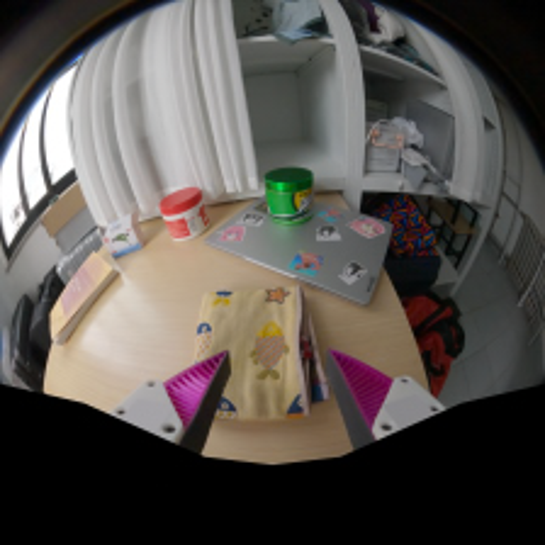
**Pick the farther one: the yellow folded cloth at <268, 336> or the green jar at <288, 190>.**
green jar

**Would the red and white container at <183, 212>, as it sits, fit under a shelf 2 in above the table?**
Nope

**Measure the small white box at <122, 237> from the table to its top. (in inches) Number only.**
3.1

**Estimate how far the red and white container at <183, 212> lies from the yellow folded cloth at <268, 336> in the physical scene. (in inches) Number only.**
11.7

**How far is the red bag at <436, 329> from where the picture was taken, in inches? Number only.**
29.9

